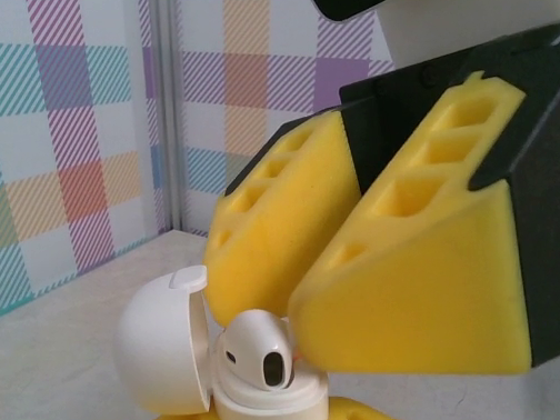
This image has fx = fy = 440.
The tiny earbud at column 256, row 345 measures 0.5 inches across.
